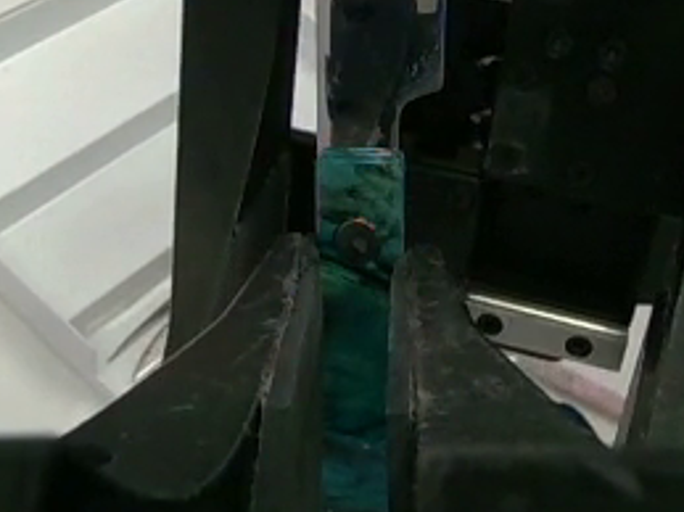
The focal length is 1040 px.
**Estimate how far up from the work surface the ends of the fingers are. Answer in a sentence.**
I'd estimate 37.9 cm.

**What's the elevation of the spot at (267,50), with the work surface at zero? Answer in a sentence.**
It's 36.6 cm up.

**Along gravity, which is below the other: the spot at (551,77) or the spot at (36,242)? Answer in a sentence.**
It's the spot at (36,242).

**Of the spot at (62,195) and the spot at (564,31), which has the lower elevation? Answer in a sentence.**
It's the spot at (62,195).

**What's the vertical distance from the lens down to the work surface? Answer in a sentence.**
The camera is at 50.0 cm.

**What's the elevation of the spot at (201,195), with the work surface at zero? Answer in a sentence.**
Its height is 34.6 cm.

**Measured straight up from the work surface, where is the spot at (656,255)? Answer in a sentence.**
Its height is 35.0 cm.

